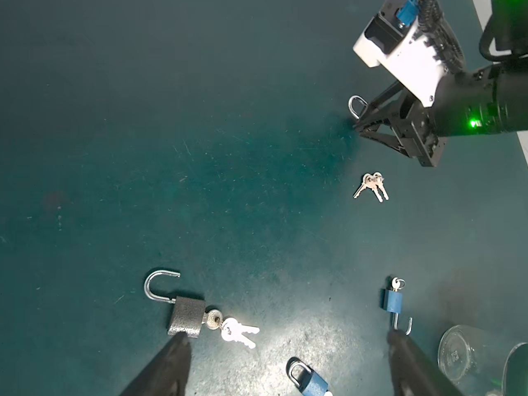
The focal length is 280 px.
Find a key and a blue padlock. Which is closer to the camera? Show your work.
Key: pixel (376, 176), depth ≈ 38.1 cm
Blue padlock: pixel (313, 387), depth ≈ 29.8 cm
Compare the depths: 29.8 < 38.1
Closer to the camera: blue padlock
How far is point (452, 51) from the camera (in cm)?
24.5
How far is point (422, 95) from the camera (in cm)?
26.2
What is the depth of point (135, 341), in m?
0.251
